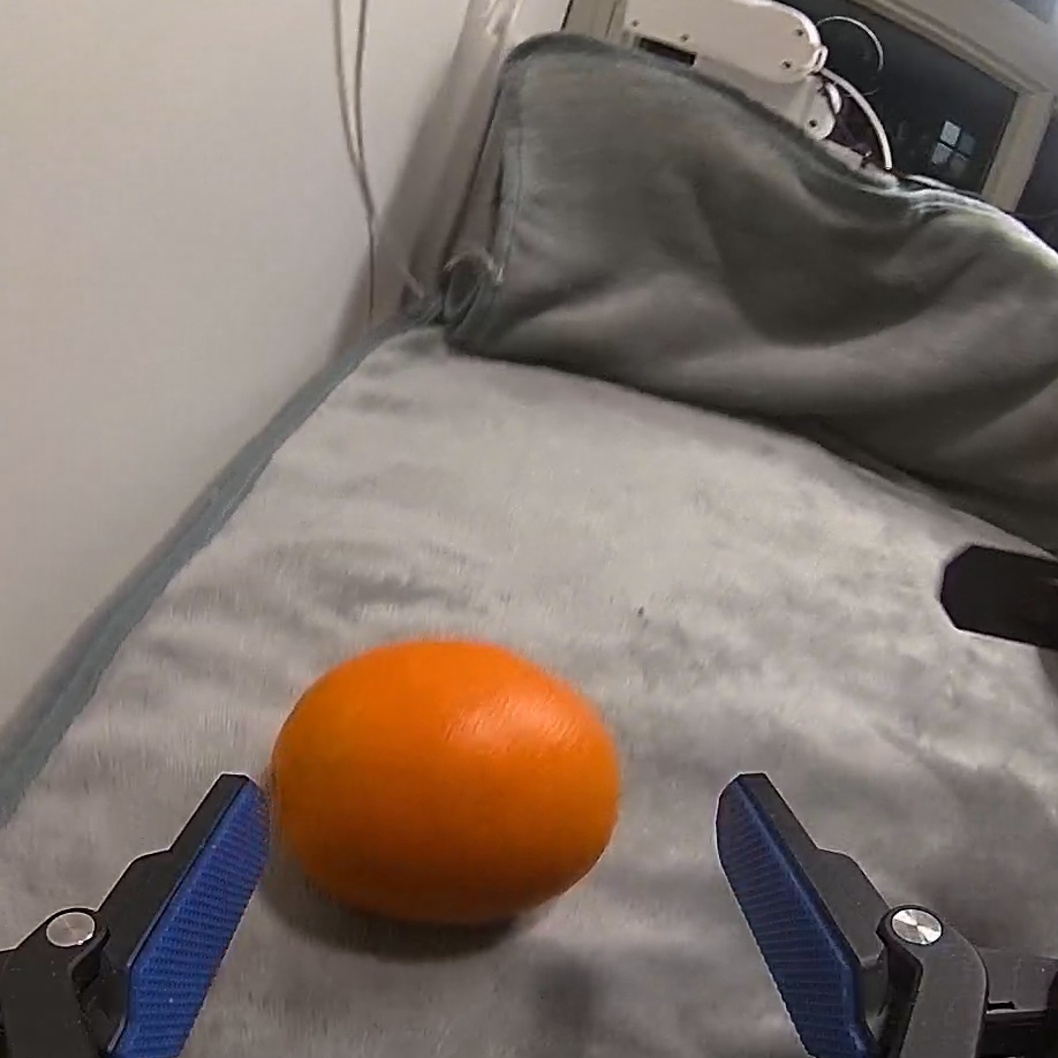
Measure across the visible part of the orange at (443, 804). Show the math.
Actual span: about 5.9 cm
Edge pixels: (443, 639), (443, 922)
Span in pixels = 922 - 639 = 283 px
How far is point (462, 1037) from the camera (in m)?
0.132
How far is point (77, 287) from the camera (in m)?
0.143
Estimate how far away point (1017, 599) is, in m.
0.115
